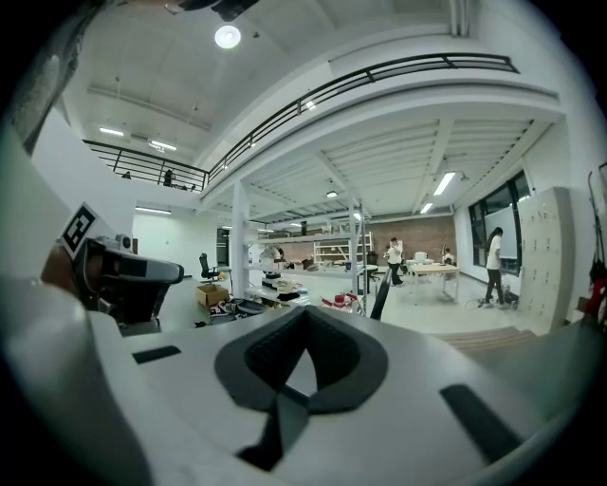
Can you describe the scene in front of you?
I'm looking across a large white indoor space through a round fisheye view, with a gripper's dark jaws close to me at the bottom. Beyond it are shelves, tables and a few people under an upper level with dark railings. Tall pale lockers and a window are on the right, and lights shine from the ceilings.
Report the point-to-point distance between the point at pixel (381, 297) and point (219, 233). No need to be exact. Answer in a sentence.
Point (219, 233) lies at a distance from the point at pixel (381, 297) of about 8.7 m.
Point (399, 151) and the point at pixel (381, 297): which is further from the camera? Answer in a sentence.
Of the pair point (399, 151) and the point at pixel (381, 297), the one farther out is point (399, 151).
How far away does point (413, 145) sit from the point where this was shot? No need to be exact. Tell me briefly.
Point (413, 145) has a depth from the camera of 1.8 m.
Verify: point (361, 156) has smaller depth from the camera than point (219, 233). True or false?
true
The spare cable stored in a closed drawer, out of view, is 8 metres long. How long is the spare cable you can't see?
The spare cable is 8 metres long.
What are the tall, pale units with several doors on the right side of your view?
Lockers
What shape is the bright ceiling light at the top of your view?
Round
